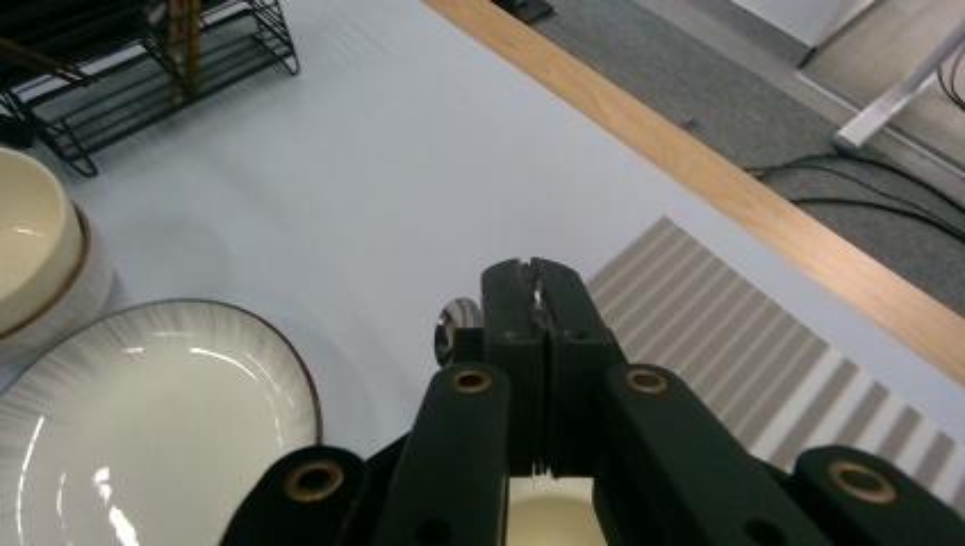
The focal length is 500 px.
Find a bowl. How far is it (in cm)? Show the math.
Position in the image: (26, 244)
Edge pixels: (40, 164), (40, 312)
Span in the image = 312 - 164 = 148 px
True span ~ 8.6 cm
Depth = focal length * true span / span in the image = 500 * 8.6 / 148 = 29.1 cm
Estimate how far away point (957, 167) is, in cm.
135.6
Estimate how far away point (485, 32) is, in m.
0.544
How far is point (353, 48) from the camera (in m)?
0.491
